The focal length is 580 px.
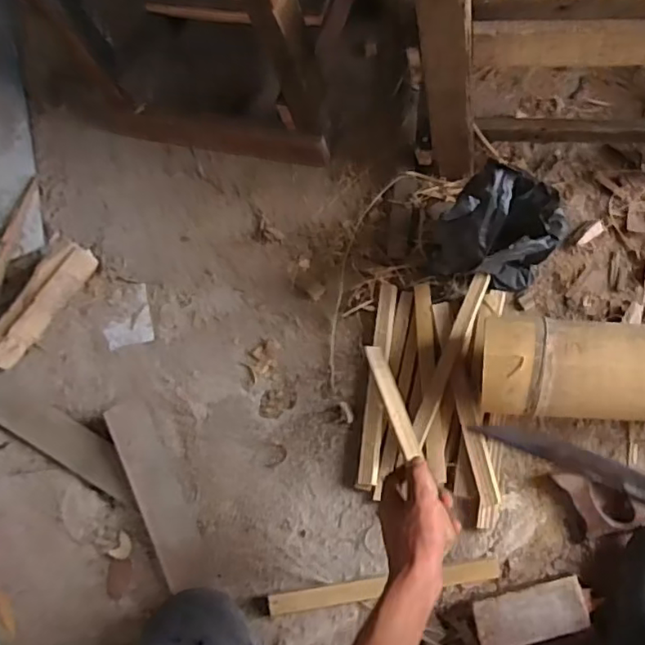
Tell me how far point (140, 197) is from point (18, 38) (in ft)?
1.625

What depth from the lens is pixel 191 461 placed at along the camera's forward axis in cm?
84.3

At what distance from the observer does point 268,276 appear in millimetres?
918

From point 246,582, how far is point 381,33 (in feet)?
2.943

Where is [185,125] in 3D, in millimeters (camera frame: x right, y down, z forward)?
(-219, -338, 1041)

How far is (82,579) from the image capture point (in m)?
0.816

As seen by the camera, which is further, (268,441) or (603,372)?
(268,441)

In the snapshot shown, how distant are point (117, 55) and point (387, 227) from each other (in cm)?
53.5

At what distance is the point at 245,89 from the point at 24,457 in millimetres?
648

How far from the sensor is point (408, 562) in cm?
51.9

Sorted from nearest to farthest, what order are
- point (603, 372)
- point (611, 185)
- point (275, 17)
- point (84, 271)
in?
point (603, 372)
point (275, 17)
point (611, 185)
point (84, 271)

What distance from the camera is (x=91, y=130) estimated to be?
1094mm

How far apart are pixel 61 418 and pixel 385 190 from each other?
1.823ft

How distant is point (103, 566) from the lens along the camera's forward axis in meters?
0.816

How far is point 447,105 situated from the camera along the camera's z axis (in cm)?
71.7

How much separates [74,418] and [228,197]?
1.277ft

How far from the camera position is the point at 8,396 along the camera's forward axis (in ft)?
3.112

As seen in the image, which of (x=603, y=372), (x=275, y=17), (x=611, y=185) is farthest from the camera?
(x=611, y=185)

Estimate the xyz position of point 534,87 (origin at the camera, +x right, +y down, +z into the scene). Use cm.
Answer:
(36.3, -40.6, 92.1)

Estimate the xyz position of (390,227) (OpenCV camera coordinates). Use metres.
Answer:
(0.109, -0.146, 0.876)

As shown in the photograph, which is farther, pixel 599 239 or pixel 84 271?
pixel 84 271

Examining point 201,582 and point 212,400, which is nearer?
point 201,582

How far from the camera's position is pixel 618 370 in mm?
601
